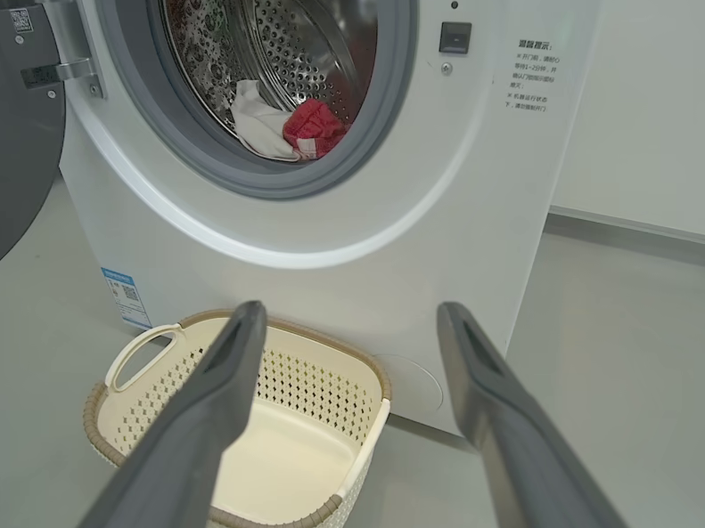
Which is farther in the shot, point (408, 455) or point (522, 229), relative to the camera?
point (408, 455)

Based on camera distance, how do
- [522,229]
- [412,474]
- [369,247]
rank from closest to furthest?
[522,229]
[369,247]
[412,474]

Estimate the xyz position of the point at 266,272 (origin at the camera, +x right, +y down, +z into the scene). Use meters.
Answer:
(-0.100, 0.009, 0.500)

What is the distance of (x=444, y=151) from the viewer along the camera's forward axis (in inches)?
14.99

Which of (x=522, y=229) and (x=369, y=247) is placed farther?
(x=369, y=247)

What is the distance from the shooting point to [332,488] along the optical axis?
48.9 centimetres

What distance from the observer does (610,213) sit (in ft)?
3.01

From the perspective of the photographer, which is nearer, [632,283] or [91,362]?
[91,362]

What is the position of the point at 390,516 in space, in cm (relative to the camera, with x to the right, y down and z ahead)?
(4.4, 28.9, 47.2)

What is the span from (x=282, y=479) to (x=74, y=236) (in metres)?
0.81

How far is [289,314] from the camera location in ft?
1.72

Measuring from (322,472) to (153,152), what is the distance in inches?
16.84

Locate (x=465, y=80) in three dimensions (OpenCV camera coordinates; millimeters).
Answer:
(86, -140, 351)

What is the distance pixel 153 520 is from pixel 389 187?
1.248 feet

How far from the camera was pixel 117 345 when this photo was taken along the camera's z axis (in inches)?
26.98

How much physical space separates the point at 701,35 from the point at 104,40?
86.8 centimetres

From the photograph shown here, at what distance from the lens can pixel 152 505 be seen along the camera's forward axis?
5.8 cm

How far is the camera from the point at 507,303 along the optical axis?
1.364ft

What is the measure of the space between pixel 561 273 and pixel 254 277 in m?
0.67

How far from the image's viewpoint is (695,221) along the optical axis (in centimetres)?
85.9

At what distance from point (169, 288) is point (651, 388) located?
71.8 cm

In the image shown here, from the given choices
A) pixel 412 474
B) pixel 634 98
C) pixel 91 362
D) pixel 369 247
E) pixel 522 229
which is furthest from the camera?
pixel 634 98

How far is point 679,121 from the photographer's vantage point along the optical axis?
0.80 metres
